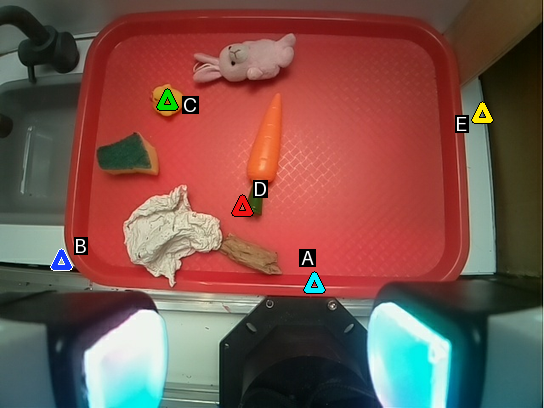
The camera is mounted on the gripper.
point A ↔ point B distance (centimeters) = 27.9
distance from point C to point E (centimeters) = 35.1
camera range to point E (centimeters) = 30.0
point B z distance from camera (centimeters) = 30.1
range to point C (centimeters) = 28.8
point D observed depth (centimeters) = 29.3
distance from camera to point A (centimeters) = 27.6
